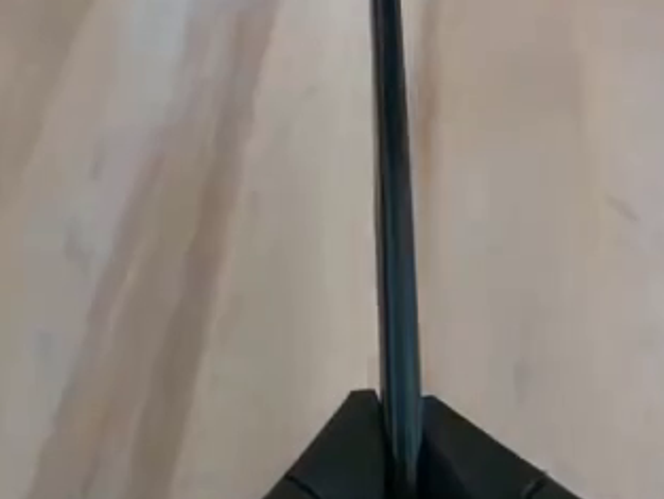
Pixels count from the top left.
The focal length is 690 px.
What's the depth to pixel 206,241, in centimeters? Relative to the camera, pixel 206,241 sits at a depth of 15.2 centimeters.
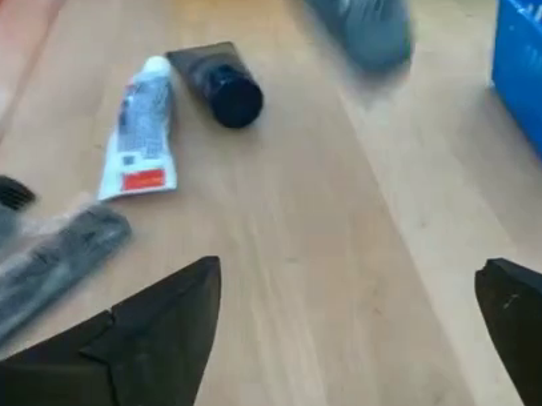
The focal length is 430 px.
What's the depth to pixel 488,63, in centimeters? Relative to the camera, pixel 488,63 sits at a depth of 28.5 centimeters.
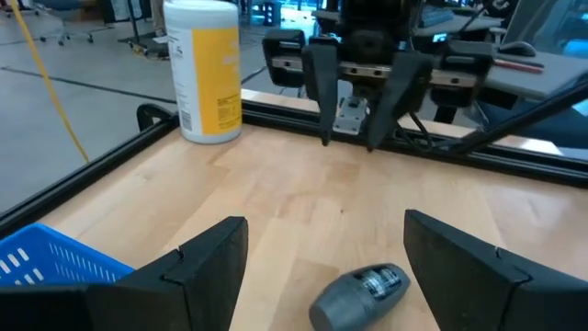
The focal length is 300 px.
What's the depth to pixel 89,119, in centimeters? Relative to the camera, pixel 89,119 sits at a depth of 244.6 centimeters.
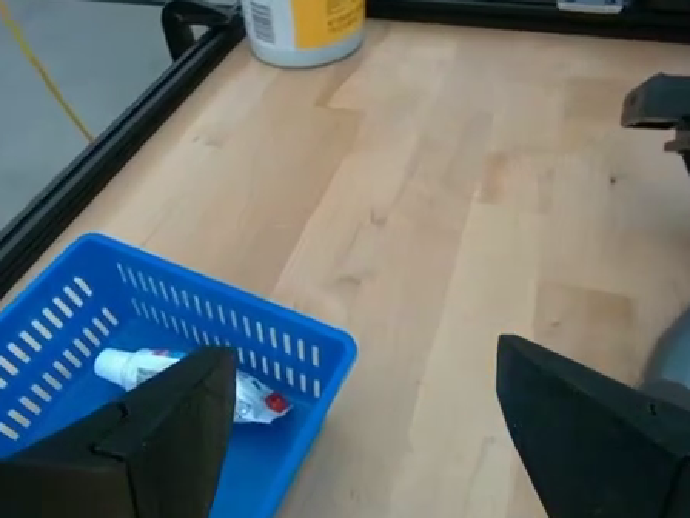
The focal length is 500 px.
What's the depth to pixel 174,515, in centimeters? Relative to the camera, pixel 174,515 sits at a depth of 7.2 centimeters.
